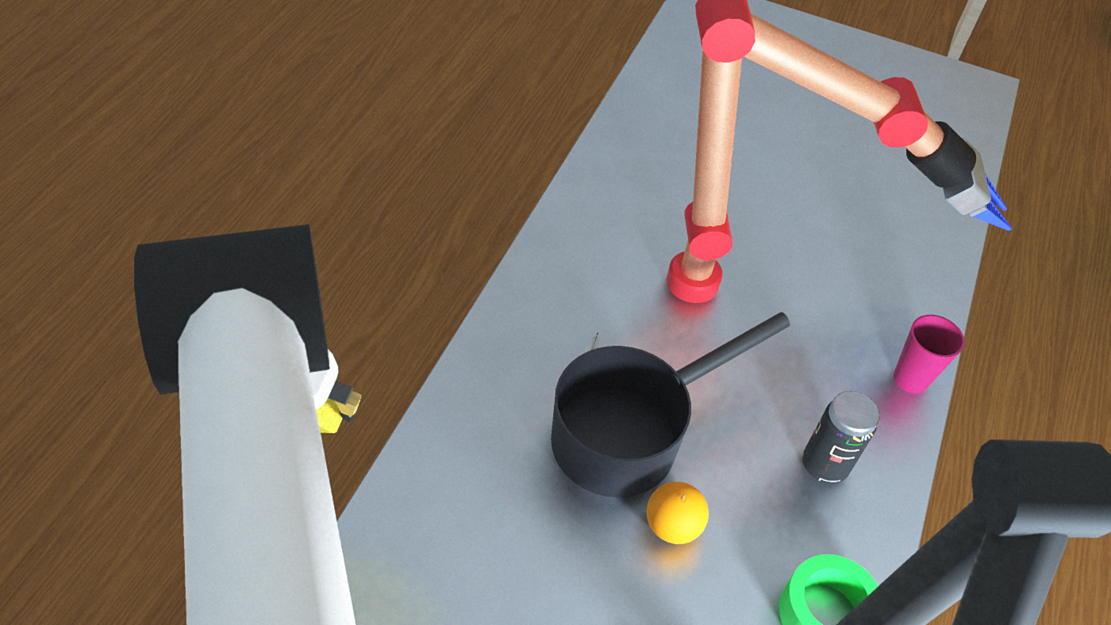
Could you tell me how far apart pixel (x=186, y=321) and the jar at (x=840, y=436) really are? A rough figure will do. That's roughly 3 ft.
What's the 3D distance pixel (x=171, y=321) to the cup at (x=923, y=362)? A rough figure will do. Around 3 ft, point to point.
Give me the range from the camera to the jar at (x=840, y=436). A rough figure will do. About 4 ft from the camera.
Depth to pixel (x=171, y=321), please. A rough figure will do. Somewhere near 2 ft.
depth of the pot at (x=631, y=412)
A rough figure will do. Close to 4 ft.
